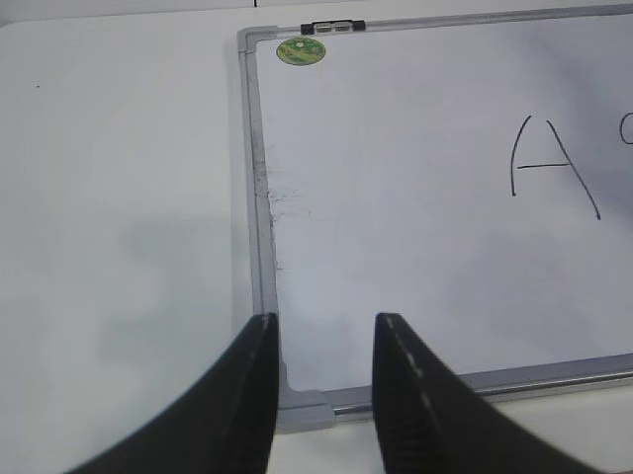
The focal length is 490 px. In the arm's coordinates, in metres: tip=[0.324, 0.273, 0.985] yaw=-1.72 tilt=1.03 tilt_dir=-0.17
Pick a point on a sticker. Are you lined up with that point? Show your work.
Sticker: at (302, 52)
Going straight down, the gripper lands: below the picture
Offset right in the picture ≈ -0.014 m
Offset up in the picture ≈ 0.404 m
Picture right, in the arm's axes = (cos(yaw), sin(yaw)) = (cos(-1.72), sin(-1.72)) = (-0.149, -0.989)
Picture up, in the arm's axes = (-sin(yaw), cos(yaw)) = (0.989, -0.149)
Move = offset right × picture right + offset up × picture up = -0.014 × (-0.149, -0.989) + 0.404 × (0.989, -0.149) = (0.402, -0.046) m
Target = tip + move = (0.324, 0.273) + (0.402, -0.046) = (0.726, 0.227) m
Length of the move = √(0.402² + (-0.046)²) = 0.405 m
Lined up (within 0.02 m)? 0.405 ≥ 0.02, so no
